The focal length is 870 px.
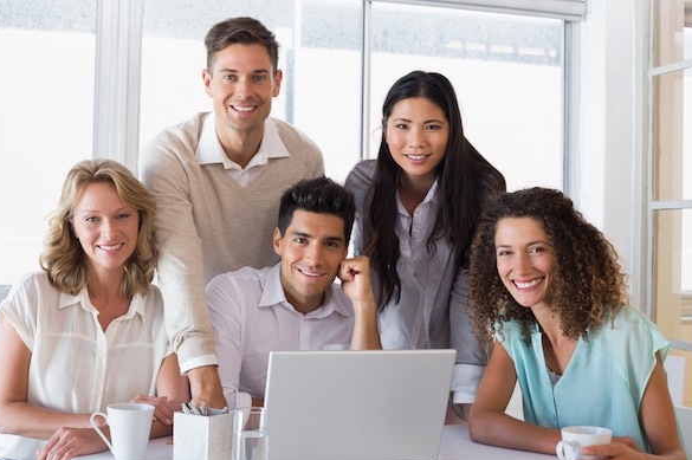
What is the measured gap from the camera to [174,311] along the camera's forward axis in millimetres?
2006

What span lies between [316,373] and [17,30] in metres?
2.28

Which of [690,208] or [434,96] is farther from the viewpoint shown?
[690,208]

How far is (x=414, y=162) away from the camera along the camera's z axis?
2.23 metres

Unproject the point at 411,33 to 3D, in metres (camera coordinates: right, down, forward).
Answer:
(0.28, -0.83, 3.68)

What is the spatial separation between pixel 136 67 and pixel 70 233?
1307mm

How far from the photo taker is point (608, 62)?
3.72m

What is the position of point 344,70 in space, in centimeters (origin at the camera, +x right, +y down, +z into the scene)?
(0, -66, 357)

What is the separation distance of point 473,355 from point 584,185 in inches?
72.9

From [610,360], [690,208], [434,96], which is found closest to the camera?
[610,360]

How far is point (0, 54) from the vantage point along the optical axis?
3.15m

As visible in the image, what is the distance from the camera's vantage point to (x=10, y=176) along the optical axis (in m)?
3.17

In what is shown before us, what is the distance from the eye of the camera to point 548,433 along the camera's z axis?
67.9 inches

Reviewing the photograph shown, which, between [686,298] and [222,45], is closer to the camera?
[222,45]

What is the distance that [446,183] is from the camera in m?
2.26

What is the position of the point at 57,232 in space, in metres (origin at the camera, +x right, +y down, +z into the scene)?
(-0.70, 0.01, 2.09)

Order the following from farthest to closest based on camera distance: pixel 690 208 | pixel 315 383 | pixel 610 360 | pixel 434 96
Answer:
pixel 690 208, pixel 434 96, pixel 610 360, pixel 315 383

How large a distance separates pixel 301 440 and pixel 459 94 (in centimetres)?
251

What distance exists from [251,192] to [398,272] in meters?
0.46

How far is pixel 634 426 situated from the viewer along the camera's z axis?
1751 mm

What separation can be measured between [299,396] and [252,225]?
998mm

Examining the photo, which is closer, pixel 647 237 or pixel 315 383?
pixel 315 383

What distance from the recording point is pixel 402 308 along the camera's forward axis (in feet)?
7.71
